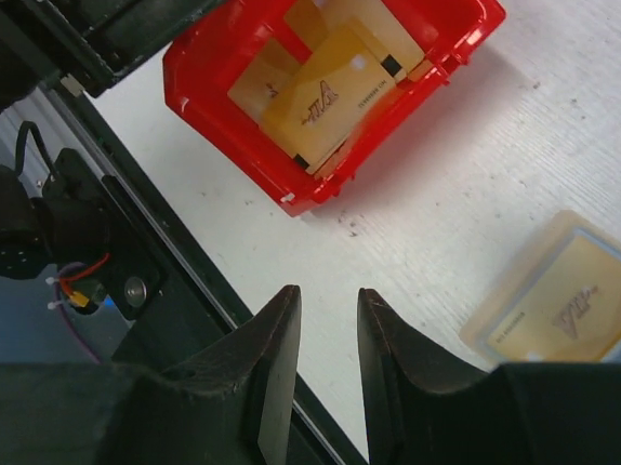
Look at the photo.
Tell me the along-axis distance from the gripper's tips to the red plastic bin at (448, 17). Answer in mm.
155
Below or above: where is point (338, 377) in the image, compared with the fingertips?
below
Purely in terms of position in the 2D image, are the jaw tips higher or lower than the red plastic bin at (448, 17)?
lower
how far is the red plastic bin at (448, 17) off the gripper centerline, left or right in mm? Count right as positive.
+63
